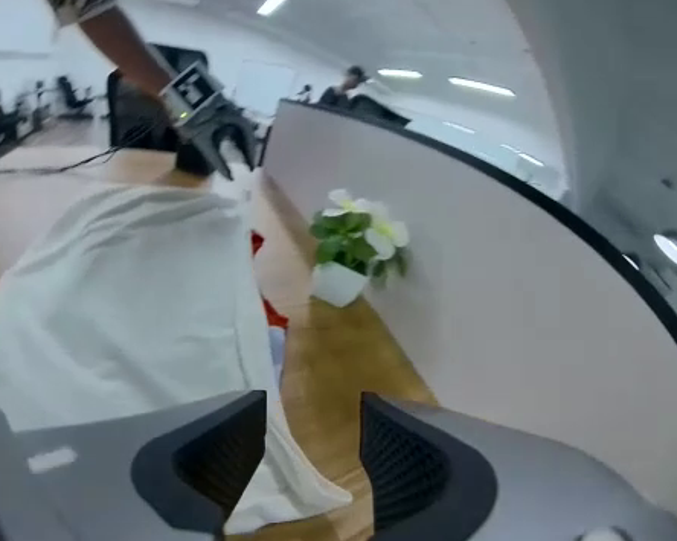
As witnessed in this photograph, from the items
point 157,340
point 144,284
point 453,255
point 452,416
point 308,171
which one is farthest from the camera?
point 308,171

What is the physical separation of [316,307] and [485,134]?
518.7cm

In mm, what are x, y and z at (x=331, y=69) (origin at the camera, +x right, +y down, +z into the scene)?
(-56, -4827, 4565)

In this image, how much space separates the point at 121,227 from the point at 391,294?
394mm

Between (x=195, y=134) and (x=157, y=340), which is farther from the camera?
(x=195, y=134)

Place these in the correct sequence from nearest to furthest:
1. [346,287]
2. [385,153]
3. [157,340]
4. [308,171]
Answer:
[157,340] < [346,287] < [385,153] < [308,171]

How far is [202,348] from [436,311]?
0.843ft

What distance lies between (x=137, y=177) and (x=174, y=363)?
18.10 inches

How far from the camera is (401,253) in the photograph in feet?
1.019

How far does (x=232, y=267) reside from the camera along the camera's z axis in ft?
0.919

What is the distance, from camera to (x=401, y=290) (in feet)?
1.018

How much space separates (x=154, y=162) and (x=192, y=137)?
0.285 meters

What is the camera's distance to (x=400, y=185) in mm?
311

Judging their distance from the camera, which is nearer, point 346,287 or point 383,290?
point 346,287

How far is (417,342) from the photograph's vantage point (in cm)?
28.8

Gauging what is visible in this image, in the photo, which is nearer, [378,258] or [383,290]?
[378,258]

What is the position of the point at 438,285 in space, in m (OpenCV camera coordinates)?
(0.120, 0.018, 0.268)

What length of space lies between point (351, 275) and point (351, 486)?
8.51 inches

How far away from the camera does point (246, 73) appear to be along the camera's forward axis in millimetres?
3336

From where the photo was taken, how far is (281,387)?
19.1 centimetres

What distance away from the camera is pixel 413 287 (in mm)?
295

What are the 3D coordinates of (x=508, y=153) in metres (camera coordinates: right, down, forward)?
(3.099, -2.126, 3.494)

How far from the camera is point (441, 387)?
0.835 feet
